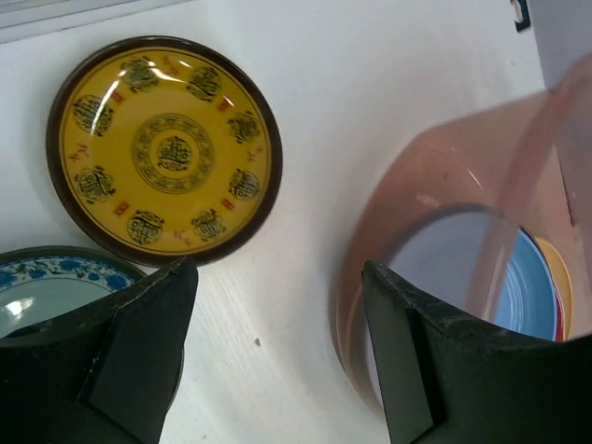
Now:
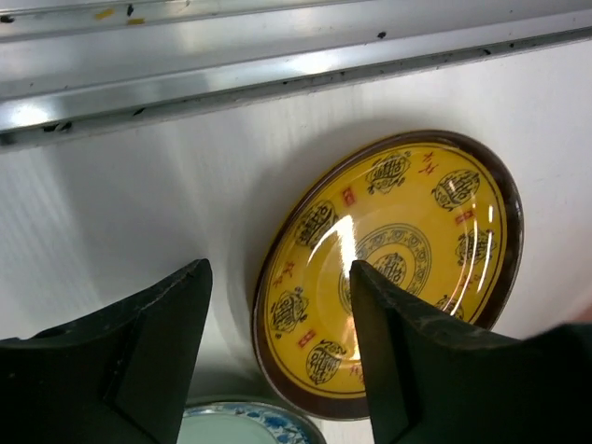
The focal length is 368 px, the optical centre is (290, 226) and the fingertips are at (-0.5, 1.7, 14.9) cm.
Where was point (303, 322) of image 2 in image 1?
[114, 195]
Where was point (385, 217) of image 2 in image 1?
[154, 110]
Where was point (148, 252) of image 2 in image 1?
out of view
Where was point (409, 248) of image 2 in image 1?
[185, 132]
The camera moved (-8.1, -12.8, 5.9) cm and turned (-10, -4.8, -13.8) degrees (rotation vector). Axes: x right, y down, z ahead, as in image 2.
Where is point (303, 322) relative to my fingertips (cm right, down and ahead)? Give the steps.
In image 1: (114, 195)
Lens distortion: small
With the camera's turn undone = (114, 195) rotated by (10, 4.8, 13.8) degrees = (164, 93)
Shift in y = 93 − 322 = -229 px
Pixels from centre = 93 − 226 = -133 px
Depth = (focal length × move down − pixels from centre × move ahead) / shift = (368 × (-12.8) − (-133) × 5.9) / (-229) = (-4710.4 − (-784.7)) / (-229) = -3925.7 / (-229) = 17.1 cm
Right of the camera = (x − centre x) × depth / focal length = (303 − 290) × 17.1 / 368 = 0.6 cm
Down from the camera = (y − centre y) × depth / focal length = (322 − 226) × 17.1 / 368 = 4.5 cm
Offset = (right, down, depth) − fingertips = (0.6, 4.5, 17.1) − (-0.5, 1.7, 14.9) = (1.1, 2.8, 2.2) cm
Is that point where the fingertips would close? no
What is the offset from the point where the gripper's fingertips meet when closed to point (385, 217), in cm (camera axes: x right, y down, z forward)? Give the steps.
In image 1: (154, 110)
Lens distortion: small
With the camera's turn undone = (154, 110) rotated by (10, 4.8, 13.8) degrees = (219, 11)
Shift in y = 11 − 217 = -206 px
Pixels from centre = 11 − 226 = -215 px
Depth = (focal length × move down − pixels from centre × move ahead) / shift = (368 × (-12.8) − (-215) × 5.9) / (-206) = (-4710.4 − (-1268.5)) / (-206) = -3441.9 / (-206) = 16.7 cm
Right of the camera = (x − centre x) × depth / focal length = (385 − 290) × 16.7 / 368 = 4.3 cm
Down from the camera = (y − centre y) × depth / focal length = (217 − 226) × 16.7 / 368 = -0.4 cm
Offset = (right, down, depth) − fingertips = (4.3, -0.4, 16.7) − (-0.5, 1.7, 14.9) = (4.8, -2.1, 1.8) cm
Is that point where the fingertips would close? no
